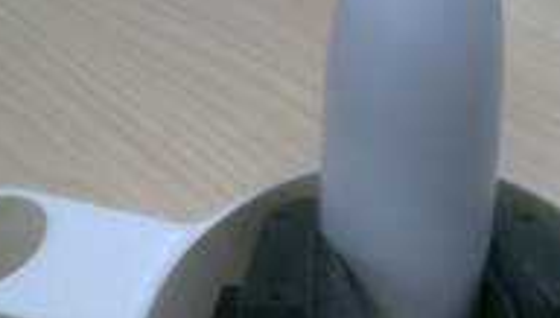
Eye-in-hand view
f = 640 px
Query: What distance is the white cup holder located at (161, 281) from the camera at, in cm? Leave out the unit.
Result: 9.3
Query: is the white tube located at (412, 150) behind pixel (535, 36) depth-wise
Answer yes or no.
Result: no
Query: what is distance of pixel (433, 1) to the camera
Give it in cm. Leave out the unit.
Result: 7.4
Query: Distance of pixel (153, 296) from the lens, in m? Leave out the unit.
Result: 0.091
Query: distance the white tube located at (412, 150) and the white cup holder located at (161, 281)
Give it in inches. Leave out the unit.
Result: 1.6
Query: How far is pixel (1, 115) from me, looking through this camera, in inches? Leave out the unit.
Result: 11.4
